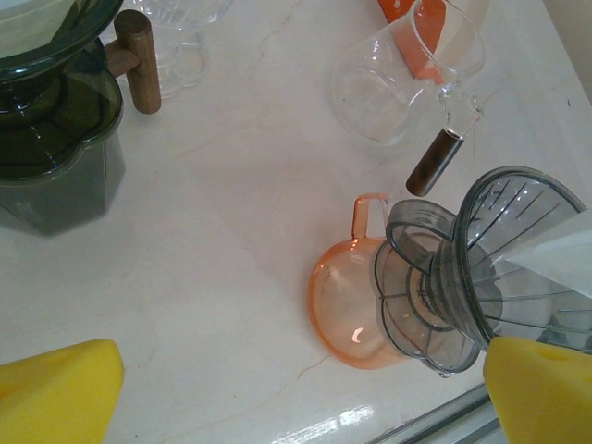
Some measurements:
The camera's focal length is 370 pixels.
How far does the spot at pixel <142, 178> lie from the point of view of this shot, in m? 0.267m.
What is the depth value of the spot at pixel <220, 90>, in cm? 31.5cm.
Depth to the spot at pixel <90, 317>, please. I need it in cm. 22.9cm.
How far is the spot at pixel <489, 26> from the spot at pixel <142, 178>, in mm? 535mm.
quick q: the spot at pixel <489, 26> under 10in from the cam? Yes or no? No.
